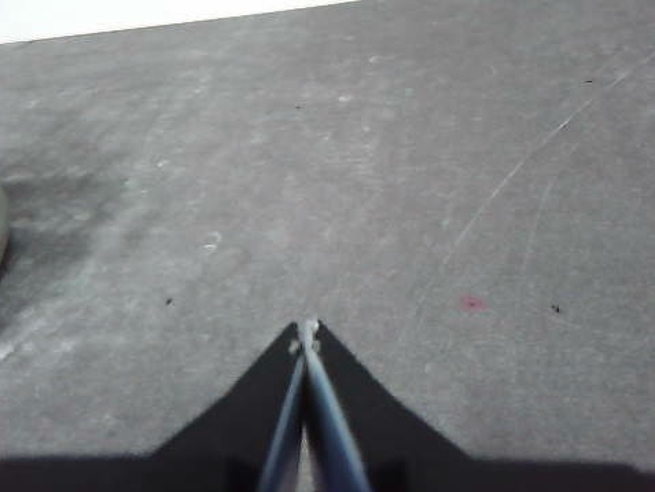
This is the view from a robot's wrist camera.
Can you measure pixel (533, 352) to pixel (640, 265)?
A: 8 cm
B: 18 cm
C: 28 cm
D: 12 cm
A
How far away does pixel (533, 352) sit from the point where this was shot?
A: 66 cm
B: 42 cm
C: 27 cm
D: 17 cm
C
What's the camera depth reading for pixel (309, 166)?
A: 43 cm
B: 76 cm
A
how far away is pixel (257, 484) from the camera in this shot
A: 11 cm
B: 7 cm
B
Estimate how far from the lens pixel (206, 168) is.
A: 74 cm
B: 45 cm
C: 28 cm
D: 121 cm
B
